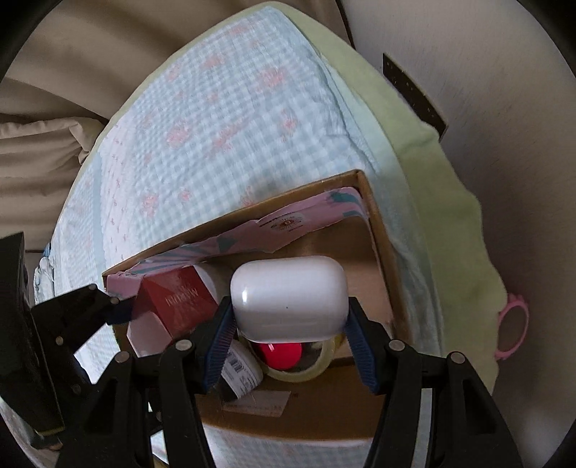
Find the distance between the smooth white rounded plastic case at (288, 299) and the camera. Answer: 0.095 meters
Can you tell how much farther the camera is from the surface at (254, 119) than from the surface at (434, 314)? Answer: 0.068 meters
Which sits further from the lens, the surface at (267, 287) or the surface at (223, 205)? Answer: the surface at (223, 205)
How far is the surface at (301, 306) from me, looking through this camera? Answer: 0.095 meters
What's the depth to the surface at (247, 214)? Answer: 0.128 meters
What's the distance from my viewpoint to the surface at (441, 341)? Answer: 0.159 meters
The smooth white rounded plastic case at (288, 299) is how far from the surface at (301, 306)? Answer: 0.006 meters
